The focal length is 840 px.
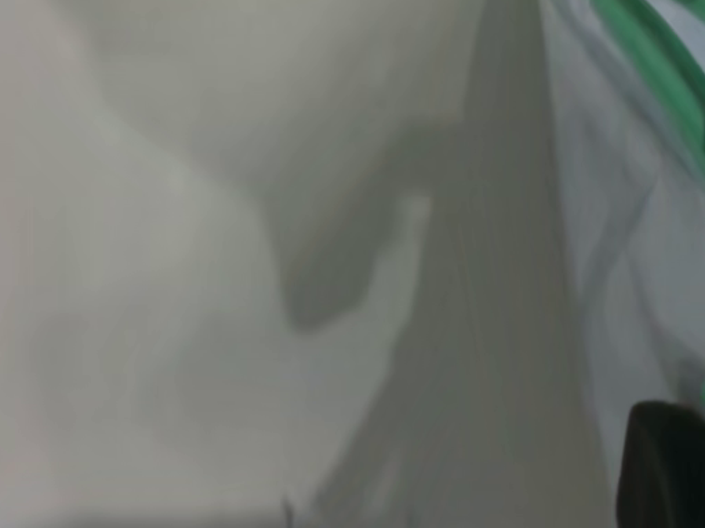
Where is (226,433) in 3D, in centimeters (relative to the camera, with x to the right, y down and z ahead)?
(-2.9, 4.0, 19.9)

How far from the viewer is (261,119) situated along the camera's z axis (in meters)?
0.228

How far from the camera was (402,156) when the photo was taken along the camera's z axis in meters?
0.223

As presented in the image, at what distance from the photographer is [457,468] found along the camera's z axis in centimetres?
19.8

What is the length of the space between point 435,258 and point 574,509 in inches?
2.73

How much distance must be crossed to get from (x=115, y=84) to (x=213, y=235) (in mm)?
49

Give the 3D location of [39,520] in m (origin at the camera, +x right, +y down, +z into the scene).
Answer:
(-0.069, 0.057, 0.189)

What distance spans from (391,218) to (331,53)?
0.055m

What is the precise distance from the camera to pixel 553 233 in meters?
0.224

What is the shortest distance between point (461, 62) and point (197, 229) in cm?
8.9

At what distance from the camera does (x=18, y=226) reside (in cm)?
21.0

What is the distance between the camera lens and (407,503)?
0.195 m

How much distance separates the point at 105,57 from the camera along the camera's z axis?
22.8cm

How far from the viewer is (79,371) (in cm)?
20.1

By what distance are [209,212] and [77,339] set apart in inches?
1.75

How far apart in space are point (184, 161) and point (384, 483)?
96 millimetres

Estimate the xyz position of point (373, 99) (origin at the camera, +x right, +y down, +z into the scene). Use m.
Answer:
(0.006, -0.045, 0.232)

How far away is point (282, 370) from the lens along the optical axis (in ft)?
0.669
